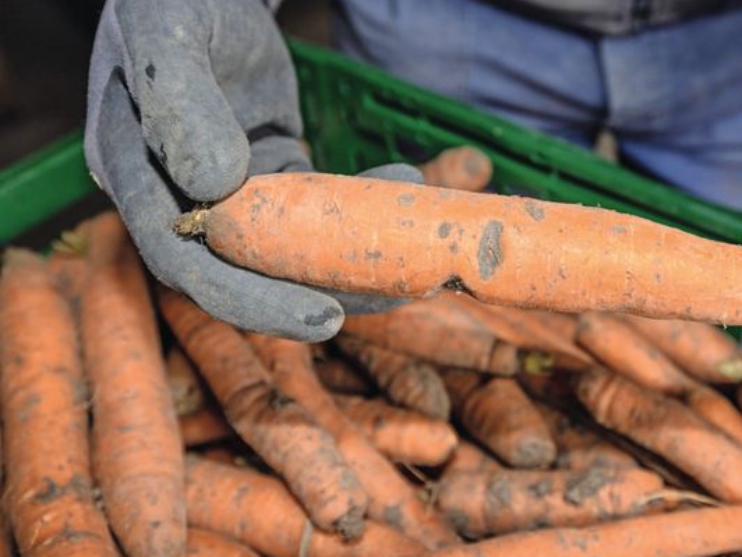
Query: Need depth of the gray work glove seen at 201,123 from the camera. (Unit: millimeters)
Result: Estimated at 361 millimeters.
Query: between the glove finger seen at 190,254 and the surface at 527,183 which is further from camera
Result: It's the surface at 527,183.
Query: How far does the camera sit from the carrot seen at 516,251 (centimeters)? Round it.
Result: I'd estimate 40 centimeters.
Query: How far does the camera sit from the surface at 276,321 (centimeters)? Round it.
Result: 38 centimeters, roughly.
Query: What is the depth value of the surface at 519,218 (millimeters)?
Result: Roughly 398 millimeters.
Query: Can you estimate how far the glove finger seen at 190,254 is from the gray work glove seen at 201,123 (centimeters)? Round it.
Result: Straight line: 5 centimeters.
